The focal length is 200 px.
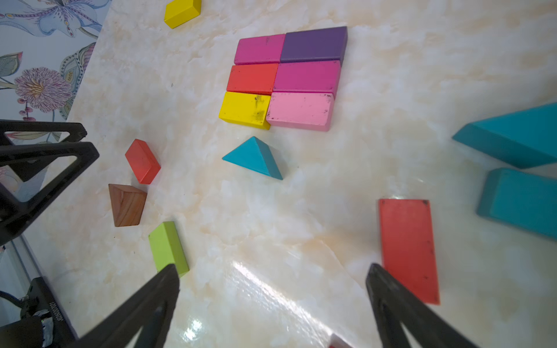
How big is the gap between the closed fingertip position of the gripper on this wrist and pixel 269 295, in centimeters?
10.3

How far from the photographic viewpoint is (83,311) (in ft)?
0.95

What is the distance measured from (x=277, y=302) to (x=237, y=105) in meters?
0.18

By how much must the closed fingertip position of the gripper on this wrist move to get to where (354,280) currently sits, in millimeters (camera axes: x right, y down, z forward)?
(64, 33, 58)

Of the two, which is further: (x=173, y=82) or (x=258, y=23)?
(x=173, y=82)

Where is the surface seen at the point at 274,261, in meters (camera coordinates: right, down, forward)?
(0.002, 0.083, 0.182)

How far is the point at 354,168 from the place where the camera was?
0.547 feet

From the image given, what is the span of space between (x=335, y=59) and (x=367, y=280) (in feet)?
0.54

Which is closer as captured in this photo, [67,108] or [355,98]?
[355,98]

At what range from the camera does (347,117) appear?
0.18 metres

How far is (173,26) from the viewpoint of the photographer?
12.21 inches

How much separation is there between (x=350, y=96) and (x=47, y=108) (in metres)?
0.66

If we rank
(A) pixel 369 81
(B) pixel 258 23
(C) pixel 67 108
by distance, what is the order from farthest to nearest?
(C) pixel 67 108, (B) pixel 258 23, (A) pixel 369 81

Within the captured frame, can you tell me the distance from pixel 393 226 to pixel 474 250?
1.95 inches

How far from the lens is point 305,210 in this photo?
17.8 cm

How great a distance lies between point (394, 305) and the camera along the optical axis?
75 millimetres

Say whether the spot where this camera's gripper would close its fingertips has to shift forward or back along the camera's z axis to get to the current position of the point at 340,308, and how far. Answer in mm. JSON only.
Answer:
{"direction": "forward", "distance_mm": 58}

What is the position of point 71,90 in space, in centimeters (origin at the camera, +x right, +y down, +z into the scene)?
(-49.0, -17.5, 47.4)

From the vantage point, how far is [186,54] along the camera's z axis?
29.0cm

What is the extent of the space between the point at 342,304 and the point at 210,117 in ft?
0.75

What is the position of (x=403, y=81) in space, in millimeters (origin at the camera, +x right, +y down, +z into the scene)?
(110, -67, 163)

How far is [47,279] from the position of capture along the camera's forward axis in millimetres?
347

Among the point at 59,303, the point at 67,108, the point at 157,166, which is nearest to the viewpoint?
the point at 157,166

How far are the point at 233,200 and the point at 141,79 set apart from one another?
27.4 cm

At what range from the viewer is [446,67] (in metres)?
0.15

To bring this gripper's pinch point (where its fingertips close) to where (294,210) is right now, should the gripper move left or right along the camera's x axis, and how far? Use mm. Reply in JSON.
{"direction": "right", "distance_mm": 20}

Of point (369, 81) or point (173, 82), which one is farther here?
point (173, 82)
